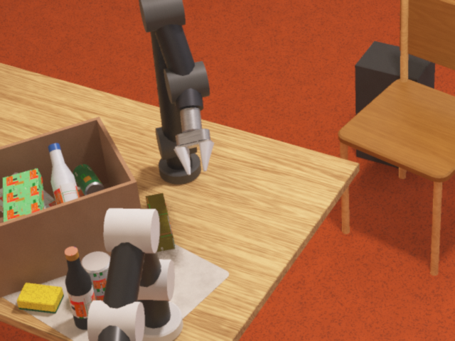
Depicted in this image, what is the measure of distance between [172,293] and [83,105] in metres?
0.98

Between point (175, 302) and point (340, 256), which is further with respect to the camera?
point (340, 256)

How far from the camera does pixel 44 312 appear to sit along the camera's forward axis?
2.87 m

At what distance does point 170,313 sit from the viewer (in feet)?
9.13

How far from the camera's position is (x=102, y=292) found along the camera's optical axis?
285.1 cm

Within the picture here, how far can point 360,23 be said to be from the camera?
5.45 m

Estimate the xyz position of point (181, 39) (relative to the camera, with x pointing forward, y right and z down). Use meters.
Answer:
(2.830, -0.110, -0.314)

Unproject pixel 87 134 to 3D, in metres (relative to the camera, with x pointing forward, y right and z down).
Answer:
(3.101, -0.368, -0.094)

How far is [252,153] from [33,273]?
72.2cm

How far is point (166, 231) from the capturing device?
300.1 cm

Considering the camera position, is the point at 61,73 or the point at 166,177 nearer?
the point at 166,177

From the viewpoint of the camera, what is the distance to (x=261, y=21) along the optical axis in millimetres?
5530

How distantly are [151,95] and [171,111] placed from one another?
212.4cm

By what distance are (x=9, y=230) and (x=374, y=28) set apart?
9.739 feet

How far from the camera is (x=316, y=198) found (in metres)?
3.11

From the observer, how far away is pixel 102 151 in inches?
124.18

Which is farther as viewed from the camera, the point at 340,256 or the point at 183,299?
the point at 340,256
